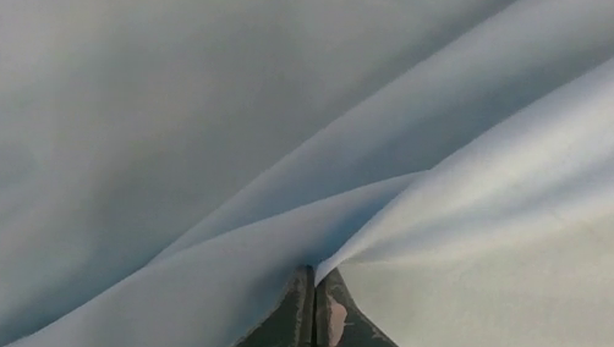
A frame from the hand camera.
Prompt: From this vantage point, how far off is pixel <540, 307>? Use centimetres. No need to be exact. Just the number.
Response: 17

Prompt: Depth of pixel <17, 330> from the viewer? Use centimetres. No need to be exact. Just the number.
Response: 16

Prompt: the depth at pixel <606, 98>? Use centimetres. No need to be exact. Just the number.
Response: 16

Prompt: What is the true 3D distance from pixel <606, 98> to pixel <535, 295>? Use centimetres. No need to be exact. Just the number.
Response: 7

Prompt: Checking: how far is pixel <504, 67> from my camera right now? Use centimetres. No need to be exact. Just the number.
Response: 17

